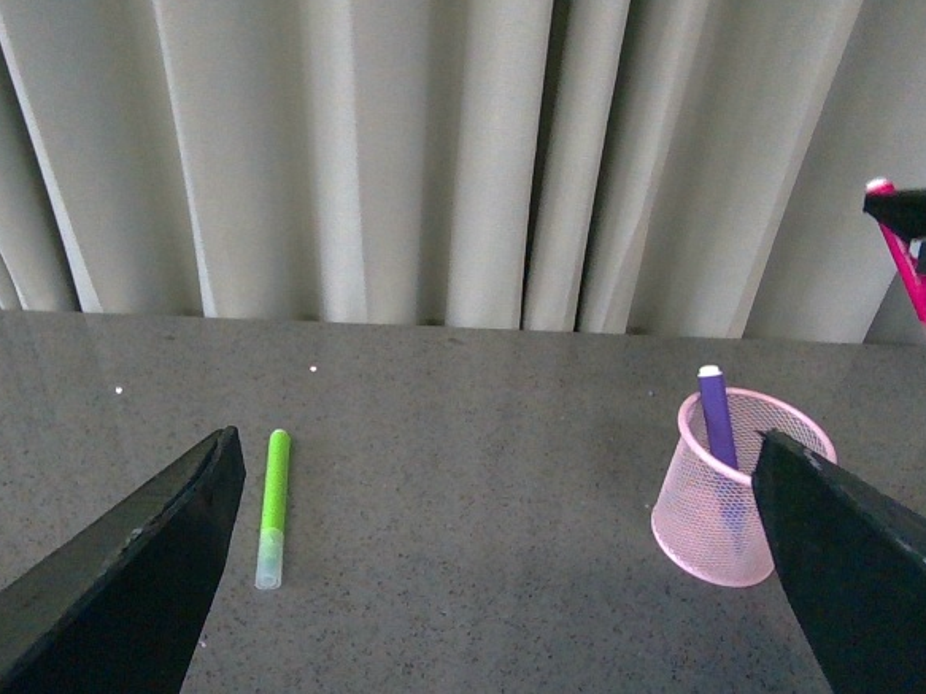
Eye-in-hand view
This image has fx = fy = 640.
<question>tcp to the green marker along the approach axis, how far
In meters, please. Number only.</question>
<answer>0.24</answer>
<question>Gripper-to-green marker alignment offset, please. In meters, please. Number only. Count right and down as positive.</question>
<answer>(-0.12, +0.25)</answer>
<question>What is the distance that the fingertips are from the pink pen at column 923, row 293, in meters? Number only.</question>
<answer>0.30</answer>
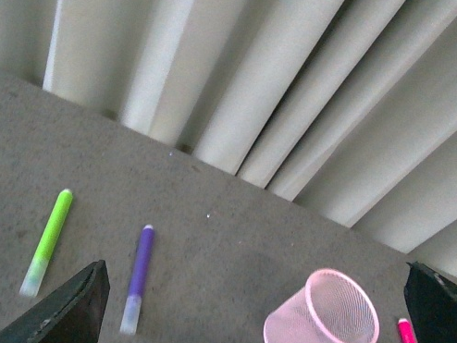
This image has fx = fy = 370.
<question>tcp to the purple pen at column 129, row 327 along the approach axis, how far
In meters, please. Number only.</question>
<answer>0.17</answer>
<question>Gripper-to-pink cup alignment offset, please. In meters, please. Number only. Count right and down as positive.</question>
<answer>(+0.08, +0.21)</answer>
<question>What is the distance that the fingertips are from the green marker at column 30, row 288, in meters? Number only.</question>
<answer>0.31</answer>
